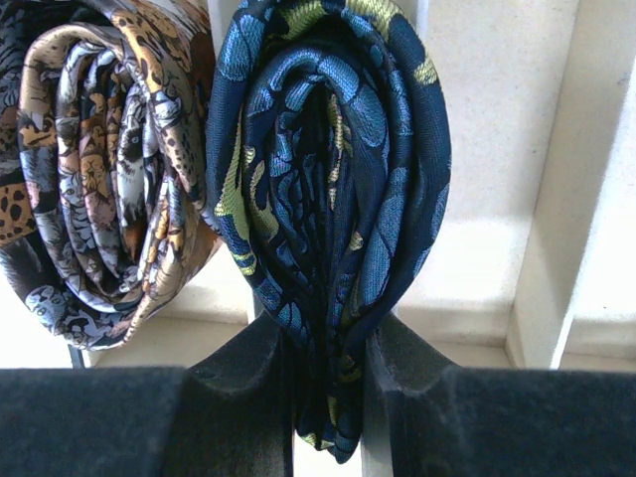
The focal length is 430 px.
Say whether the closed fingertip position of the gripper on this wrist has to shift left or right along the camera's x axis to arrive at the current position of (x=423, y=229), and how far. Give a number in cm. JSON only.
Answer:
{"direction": "right", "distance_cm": 1.7}

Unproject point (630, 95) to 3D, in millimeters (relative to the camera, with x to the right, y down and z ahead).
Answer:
(84, -38, 112)

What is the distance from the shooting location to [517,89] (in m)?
0.154

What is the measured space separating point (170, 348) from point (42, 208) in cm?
8.7

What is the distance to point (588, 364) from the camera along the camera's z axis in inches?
7.15

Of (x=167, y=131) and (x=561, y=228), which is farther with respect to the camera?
(x=561, y=228)

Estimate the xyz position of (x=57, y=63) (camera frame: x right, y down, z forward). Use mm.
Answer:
(-68, -46, 115)

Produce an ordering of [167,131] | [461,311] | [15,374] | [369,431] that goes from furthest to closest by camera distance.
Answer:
[461,311] > [167,131] > [369,431] > [15,374]

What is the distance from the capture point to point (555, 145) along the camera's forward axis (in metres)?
0.153

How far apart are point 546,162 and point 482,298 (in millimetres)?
62

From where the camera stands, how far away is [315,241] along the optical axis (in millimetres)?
99

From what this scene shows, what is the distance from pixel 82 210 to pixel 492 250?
153mm

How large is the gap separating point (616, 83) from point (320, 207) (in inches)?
3.63

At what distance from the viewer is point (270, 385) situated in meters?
0.069

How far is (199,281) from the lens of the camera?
0.655ft

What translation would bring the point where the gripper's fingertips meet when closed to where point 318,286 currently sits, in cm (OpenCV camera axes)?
(-0.3, -0.6, -4.8)

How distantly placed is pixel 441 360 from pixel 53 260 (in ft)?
0.404

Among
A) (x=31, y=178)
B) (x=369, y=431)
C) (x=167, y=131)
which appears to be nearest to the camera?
(x=369, y=431)

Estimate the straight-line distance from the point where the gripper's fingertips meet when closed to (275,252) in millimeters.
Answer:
57

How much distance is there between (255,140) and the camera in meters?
0.086

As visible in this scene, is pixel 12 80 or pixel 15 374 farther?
pixel 12 80

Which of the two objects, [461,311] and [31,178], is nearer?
[31,178]

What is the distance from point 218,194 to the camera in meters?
0.086

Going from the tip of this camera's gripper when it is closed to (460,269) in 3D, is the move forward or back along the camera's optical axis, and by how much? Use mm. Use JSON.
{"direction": "forward", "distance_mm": 31}

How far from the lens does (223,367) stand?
0.077 meters

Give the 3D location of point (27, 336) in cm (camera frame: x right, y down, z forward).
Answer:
(-15.5, 5.2, 23.3)
